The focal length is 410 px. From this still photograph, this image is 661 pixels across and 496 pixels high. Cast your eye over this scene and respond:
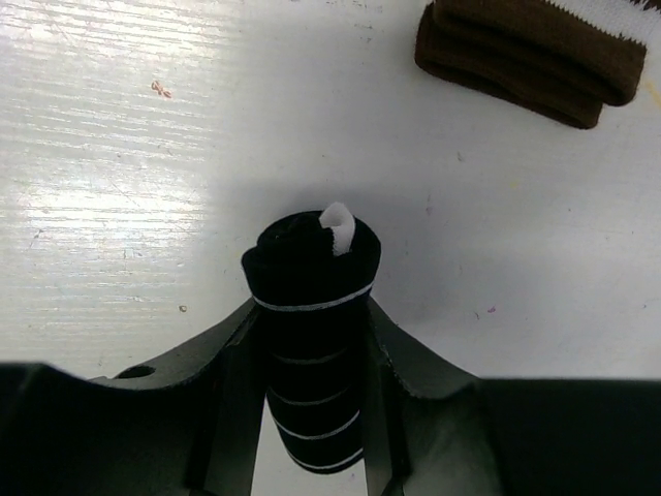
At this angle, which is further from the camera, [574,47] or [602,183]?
[602,183]

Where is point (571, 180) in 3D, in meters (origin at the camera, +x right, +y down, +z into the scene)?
(0.090, -0.026, 0.149)

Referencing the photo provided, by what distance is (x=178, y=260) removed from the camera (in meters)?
0.142

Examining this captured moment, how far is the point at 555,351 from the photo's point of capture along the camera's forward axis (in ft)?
0.600

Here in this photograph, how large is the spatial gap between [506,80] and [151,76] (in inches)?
4.18

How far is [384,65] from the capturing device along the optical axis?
0.409 feet

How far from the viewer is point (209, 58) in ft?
0.387

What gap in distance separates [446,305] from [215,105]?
11.4 centimetres

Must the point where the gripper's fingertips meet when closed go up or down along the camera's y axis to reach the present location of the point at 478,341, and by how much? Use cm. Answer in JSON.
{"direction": "down", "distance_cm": 2.2}

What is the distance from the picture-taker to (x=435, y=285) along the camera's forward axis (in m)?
0.160

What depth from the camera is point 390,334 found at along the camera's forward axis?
101 millimetres

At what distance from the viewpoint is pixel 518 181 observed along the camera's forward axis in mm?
146

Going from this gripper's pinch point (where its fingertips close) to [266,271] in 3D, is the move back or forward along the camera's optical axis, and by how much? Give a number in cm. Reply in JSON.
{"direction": "back", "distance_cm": 4.1}

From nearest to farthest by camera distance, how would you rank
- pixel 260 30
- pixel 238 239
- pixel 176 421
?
pixel 176 421
pixel 260 30
pixel 238 239

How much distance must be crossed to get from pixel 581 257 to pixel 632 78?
2.77 inches

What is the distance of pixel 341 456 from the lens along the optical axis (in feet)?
0.460

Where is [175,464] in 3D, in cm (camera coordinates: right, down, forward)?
(-2.4, 3.3, 6.2)

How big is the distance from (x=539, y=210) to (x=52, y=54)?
0.550ft

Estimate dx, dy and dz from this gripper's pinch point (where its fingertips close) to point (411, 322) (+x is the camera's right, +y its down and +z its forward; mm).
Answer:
(40, 12, 17)

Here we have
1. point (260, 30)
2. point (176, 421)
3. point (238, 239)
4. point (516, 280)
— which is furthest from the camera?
point (516, 280)

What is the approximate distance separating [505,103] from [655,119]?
58 millimetres

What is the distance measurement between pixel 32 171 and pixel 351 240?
0.102 m

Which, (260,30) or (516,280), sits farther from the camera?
(516,280)

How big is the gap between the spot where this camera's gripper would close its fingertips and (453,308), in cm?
6.0

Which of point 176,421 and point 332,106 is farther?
point 332,106

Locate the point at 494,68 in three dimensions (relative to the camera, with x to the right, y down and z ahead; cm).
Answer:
(4.9, -5.4, 12.0)

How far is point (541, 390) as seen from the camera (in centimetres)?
3.3
